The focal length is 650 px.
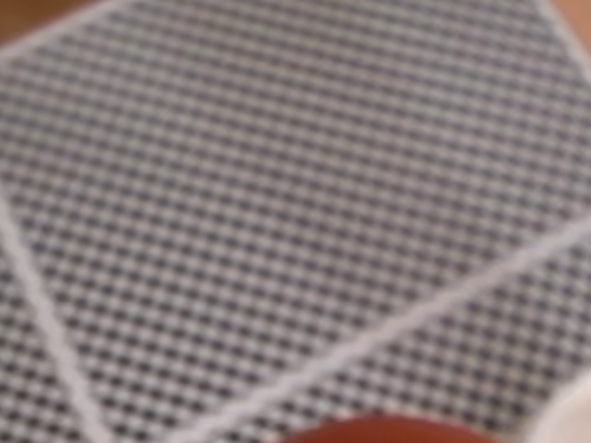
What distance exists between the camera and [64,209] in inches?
11.88

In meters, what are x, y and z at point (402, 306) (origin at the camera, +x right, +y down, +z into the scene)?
(0.047, 0.038, 0.285)

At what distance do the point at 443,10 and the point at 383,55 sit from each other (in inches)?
1.43

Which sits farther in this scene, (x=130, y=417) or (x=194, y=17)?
(x=194, y=17)

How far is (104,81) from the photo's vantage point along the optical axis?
0.316 metres

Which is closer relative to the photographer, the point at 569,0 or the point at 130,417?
the point at 130,417

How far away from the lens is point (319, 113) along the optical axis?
309 mm

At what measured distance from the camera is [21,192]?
0.304 metres

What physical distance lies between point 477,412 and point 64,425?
0.178 meters

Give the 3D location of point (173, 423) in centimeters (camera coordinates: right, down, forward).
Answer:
(-5.3, 8.7, 27.7)

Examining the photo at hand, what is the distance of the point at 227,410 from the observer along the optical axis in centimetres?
27.7

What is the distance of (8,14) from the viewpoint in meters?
0.964

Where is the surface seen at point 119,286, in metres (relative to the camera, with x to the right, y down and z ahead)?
(-0.079, 0.029, 0.292)

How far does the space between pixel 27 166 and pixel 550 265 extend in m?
0.241

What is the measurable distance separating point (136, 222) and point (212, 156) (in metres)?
0.046

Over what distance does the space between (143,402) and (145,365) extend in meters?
0.016

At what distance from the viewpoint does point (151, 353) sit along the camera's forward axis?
0.933 feet

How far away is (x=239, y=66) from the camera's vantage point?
31.6 cm

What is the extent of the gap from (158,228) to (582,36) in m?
0.217

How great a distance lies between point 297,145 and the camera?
30.6cm
